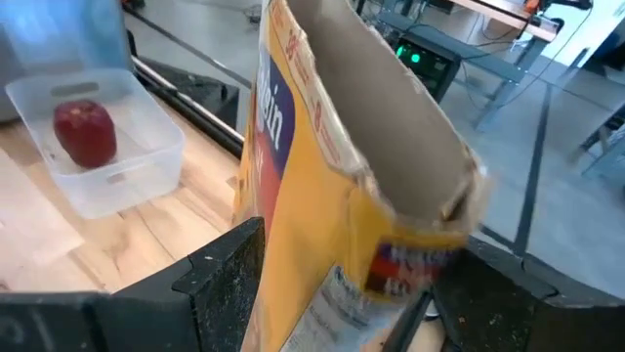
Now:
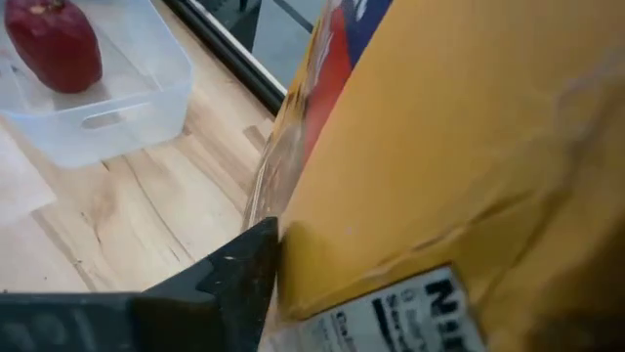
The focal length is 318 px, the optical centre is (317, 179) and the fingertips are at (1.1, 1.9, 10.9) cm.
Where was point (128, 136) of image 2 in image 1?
[137, 190]
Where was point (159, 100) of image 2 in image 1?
[160, 159]
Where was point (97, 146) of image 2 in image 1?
[114, 199]
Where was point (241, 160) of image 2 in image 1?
[226, 202]
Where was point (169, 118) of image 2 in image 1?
[167, 174]
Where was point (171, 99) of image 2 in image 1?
[168, 158]
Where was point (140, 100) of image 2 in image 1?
[146, 160]
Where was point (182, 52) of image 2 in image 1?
[174, 125]
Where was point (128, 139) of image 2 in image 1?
[137, 193]
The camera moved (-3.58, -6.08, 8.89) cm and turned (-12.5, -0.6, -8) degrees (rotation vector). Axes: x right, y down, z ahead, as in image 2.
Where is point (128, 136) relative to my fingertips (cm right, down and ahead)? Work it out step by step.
In image 1: (137, 190)
Lens distortion: small
Without the rotation = (137, 190) rotated by (12.5, 0.6, 8) degrees = (142, 95)
Shift in y = 95 - 136 = -41 px
Pixels from centre = 95 - 179 = -84 px
Depth = (focal length · move down - pixels from centre · move ahead) / shift = (318 · (-6.08) - (-84) · 8.89) / (-41) = (-1933.44 - (-746.76)) / (-41) = -1186.68 / (-41) = 28.9 cm
Right of the camera ≈ -17.4 cm
Down from the camera ≈ -3.9 cm
Offset = (right, down, depth) - fingertips = (-17.4, -3.9, 28.9) - (1.1, 1.9, 10.9) = (-18.5, -5.8, 18.0) cm
Between the fingers? no
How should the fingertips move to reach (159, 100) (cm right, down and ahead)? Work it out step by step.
In image 1: (160, 159)
Lens distortion: small
Without the rotation = (160, 159) rotated by (12.5, 0.6, 8) degrees = (166, 65)
Shift in y = 65 - 100 = -35 px
Pixels from centre = 65 - 179 = -114 px
Depth = (focal length · move down - pixels from centre · move ahead) / shift = (318 · (-6.08) - (-114) · 8.89) / (-35) = (-1933.44 - (-1013.46)) / (-35) = -919.98 / (-35) = 26.3 cm
Right of the camera = (x - centre x) · depth / focal length = (159 - 317) · 26.3 / 318 = -13.1 cm
Down from the camera = (y - centre y) · depth / focal length = (100 - 179) · 26.3 / 318 = -6.5 cm
Offset = (right, down, depth) - fingertips = (-13.1, -6.5, 26.3) - (1.1, 1.9, 10.9) = (-14.2, -8.4, 15.4) cm
Between the fingers? no
